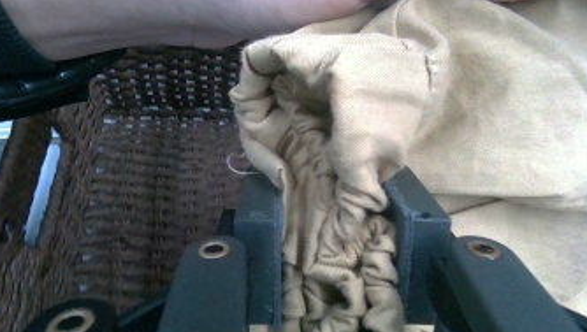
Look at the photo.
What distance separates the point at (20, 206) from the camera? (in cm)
About 20.2 cm from the camera.
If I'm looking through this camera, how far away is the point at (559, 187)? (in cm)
Maybe 10.1 cm.
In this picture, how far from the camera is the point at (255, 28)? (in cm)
Roughly 9.7 cm from the viewpoint.
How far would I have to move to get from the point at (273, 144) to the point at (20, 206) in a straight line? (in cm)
Looks like 18.0 cm.
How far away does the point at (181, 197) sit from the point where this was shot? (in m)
Around 0.325 m.
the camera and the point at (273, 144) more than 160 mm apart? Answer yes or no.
No
